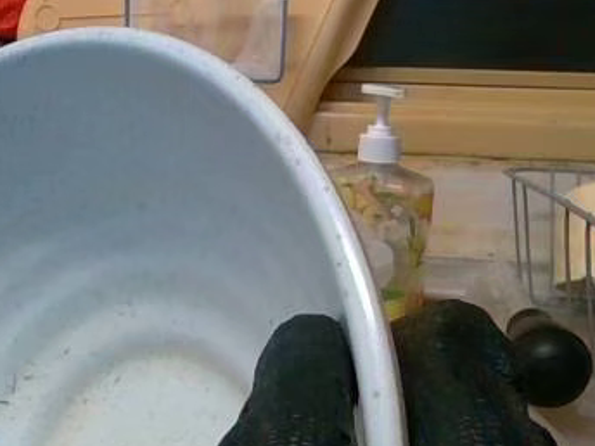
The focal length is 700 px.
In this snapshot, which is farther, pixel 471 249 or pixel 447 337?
pixel 471 249

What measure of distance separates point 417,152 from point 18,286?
1.611 ft

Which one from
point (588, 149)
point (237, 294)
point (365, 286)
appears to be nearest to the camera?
point (365, 286)

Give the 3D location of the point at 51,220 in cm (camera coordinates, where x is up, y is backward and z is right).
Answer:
(0.0, -15.5, -5.5)

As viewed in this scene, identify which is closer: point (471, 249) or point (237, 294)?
point (237, 294)

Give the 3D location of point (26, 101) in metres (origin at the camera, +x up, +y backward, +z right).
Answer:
(0.024, -0.138, -0.053)

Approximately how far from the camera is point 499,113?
61.4cm

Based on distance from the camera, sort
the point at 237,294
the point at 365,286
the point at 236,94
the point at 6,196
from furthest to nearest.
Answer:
1. the point at 6,196
2. the point at 237,294
3. the point at 236,94
4. the point at 365,286

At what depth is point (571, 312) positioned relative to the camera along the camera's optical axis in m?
0.500

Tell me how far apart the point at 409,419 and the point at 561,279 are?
0.474m

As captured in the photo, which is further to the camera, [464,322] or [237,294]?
[237,294]

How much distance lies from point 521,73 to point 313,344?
63.0 cm

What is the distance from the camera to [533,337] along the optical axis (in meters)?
0.375

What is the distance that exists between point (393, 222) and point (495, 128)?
17.9cm

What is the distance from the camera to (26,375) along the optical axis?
0.161 meters

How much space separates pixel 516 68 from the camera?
65.5 cm

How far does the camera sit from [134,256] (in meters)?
0.148

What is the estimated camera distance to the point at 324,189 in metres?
0.083

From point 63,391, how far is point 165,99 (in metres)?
0.077

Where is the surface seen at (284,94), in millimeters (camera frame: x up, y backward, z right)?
(108, -596, -11)

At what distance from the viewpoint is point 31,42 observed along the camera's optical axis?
0.127 meters

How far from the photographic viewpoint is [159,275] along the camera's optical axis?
0.477ft

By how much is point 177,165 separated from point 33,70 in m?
0.032
